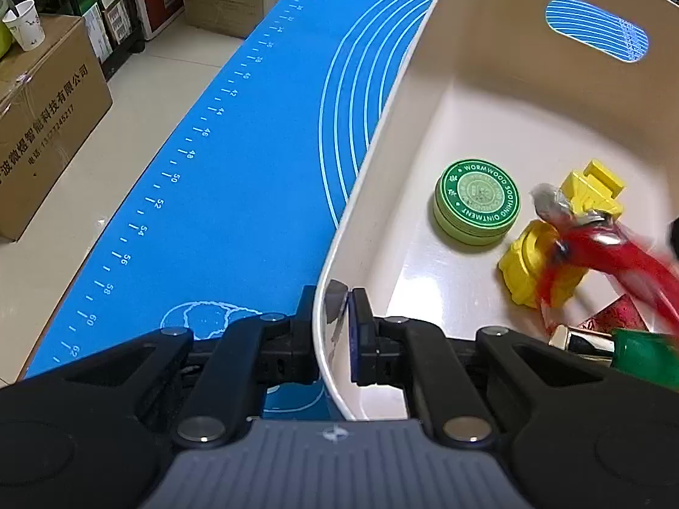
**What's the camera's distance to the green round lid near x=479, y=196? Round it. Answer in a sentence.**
Looking through the camera, the green round lid near x=479, y=196 is about 10 inches away.

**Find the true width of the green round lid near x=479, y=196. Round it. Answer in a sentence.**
The true width of the green round lid near x=479, y=196 is 2 inches.

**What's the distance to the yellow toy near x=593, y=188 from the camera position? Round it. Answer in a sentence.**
The yellow toy near x=593, y=188 sits 10 inches from the camera.

